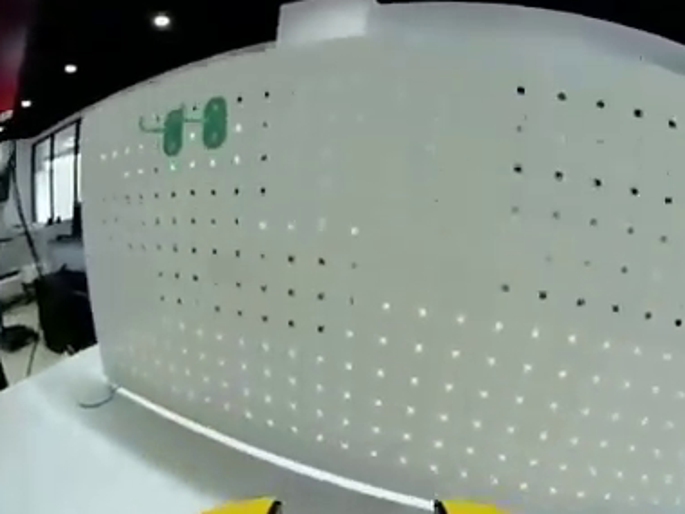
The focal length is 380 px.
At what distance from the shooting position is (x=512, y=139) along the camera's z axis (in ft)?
0.691

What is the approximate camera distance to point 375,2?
243.3 centimetres

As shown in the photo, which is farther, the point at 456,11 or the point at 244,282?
the point at 456,11

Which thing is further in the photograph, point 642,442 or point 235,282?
point 235,282

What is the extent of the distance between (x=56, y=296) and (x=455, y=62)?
2.626m

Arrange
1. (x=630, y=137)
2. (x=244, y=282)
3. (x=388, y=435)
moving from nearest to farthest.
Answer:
(x=630, y=137) → (x=388, y=435) → (x=244, y=282)

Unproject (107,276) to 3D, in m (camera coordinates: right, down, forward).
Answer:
(-0.282, 0.012, 0.397)

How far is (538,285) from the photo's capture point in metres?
0.217

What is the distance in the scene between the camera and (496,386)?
0.775 ft

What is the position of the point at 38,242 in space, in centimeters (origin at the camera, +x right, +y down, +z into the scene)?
(-423.9, -43.5, 411.1)

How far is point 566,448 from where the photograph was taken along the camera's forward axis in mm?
218

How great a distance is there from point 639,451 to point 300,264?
0.300 m

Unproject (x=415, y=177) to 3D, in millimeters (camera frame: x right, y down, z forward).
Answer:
(46, -52, 239)

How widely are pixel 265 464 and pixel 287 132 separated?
0.300 metres

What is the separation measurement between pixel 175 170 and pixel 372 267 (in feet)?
0.668

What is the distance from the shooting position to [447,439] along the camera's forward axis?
25.6 centimetres

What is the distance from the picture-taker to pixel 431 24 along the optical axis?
2.384 metres

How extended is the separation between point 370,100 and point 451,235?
4.15 inches

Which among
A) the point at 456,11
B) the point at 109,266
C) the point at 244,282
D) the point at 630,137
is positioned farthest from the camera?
the point at 456,11

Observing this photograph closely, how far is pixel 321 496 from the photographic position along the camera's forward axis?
0.287m

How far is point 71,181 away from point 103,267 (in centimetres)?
617.3

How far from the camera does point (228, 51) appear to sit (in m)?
3.552

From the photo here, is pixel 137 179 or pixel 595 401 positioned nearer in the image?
pixel 595 401
